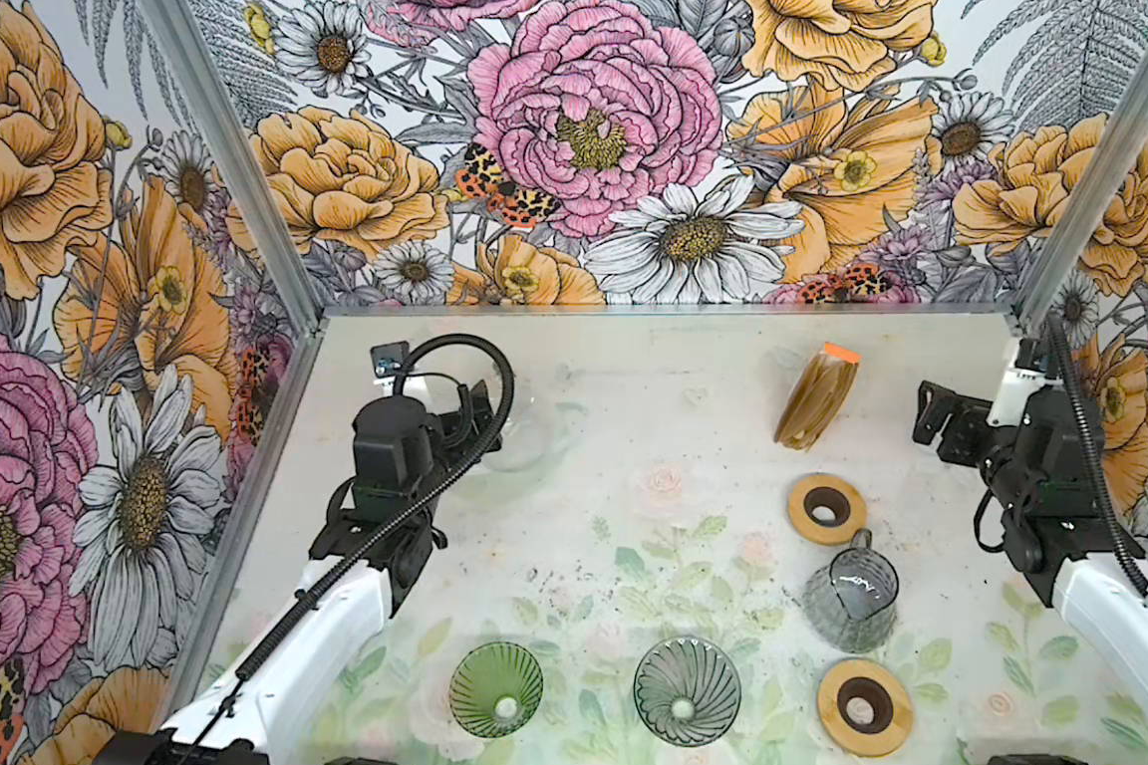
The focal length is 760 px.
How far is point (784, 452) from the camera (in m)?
1.07
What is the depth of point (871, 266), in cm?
124.0
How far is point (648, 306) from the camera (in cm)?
129.9
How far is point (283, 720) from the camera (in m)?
0.46
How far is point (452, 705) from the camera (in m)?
0.77
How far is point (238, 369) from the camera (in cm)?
108.1
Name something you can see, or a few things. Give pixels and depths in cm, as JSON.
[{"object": "grey glass dripper", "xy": [688, 691], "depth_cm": 83.0}, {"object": "brown coffee filter stack", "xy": [819, 395], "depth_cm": 104.4}, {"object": "green glass dripper", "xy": [497, 687], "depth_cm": 81.8}]
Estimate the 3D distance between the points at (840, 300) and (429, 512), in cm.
85.5
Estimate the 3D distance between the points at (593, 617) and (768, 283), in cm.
62.9
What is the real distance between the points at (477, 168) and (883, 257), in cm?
64.8
